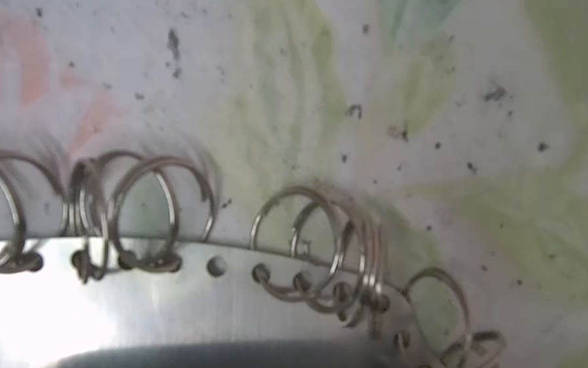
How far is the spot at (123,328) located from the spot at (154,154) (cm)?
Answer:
Approximately 3.7 centimeters
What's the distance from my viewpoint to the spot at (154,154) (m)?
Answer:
Approximately 0.099 meters
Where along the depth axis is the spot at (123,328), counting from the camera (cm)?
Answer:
Approximately 9.7 centimeters
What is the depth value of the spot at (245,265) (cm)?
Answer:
Approximately 10.0 centimeters
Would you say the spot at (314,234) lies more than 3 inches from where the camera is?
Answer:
Yes
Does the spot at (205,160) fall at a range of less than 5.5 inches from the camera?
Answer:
Yes
